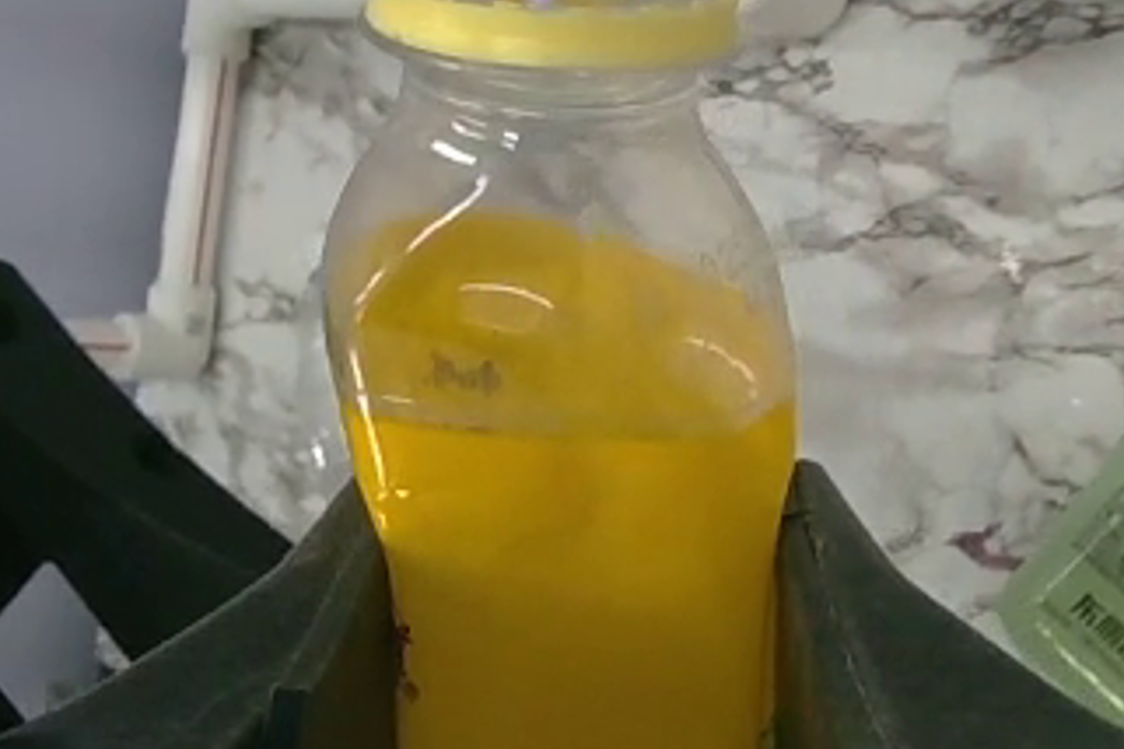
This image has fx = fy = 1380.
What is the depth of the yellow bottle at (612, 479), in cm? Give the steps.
Real size ≈ 3.8 cm
Opposite edges: (358, 479), (786, 479)
Size in pixels = 786 - 358 = 428 px
Depth = focal length · real size / size in pixels = 1380 · 3.8 / 428 = 12.3 cm
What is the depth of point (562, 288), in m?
0.115
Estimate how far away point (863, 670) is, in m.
0.088
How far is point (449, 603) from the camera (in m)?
0.120
